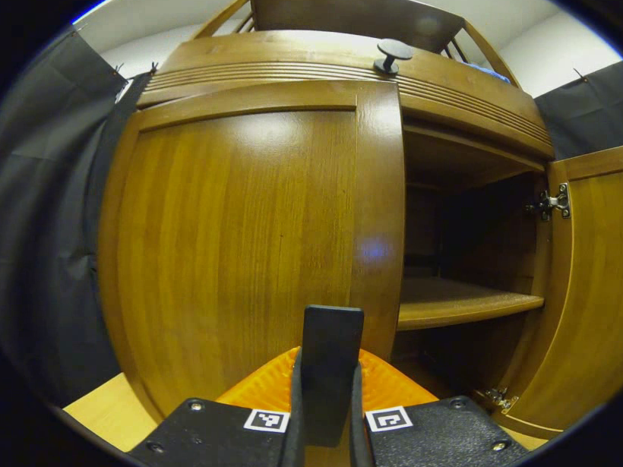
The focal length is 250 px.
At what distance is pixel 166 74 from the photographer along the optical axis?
7.74 inches

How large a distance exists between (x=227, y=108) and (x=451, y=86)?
264 millimetres

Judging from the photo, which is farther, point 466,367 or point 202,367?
point 466,367

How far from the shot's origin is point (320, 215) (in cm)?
17.0

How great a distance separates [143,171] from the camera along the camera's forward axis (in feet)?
0.632

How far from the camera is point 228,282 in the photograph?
17.5 cm

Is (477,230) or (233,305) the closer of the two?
(233,305)

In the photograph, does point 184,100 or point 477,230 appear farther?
point 477,230

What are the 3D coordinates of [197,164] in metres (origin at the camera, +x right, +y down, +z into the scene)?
(-0.099, -0.067, 0.186)

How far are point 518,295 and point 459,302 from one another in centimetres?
12.4

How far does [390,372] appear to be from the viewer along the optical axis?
105mm

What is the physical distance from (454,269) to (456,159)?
0.332 meters

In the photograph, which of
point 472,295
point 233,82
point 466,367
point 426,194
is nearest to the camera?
point 233,82

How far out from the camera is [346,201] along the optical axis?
167mm

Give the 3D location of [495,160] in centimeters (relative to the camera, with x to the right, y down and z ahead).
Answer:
(24.6, -11.1, 24.4)

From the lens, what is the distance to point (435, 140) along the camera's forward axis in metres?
0.231

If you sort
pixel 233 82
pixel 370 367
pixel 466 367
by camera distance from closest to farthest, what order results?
1. pixel 370 367
2. pixel 233 82
3. pixel 466 367

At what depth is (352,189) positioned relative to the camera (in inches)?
6.57

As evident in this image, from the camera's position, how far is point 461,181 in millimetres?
396

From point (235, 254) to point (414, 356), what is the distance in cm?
61.6

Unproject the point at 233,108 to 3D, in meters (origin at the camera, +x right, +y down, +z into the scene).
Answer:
(-0.070, -0.124, 0.179)

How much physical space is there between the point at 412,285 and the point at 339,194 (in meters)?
0.347

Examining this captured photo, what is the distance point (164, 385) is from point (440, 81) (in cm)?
51.6
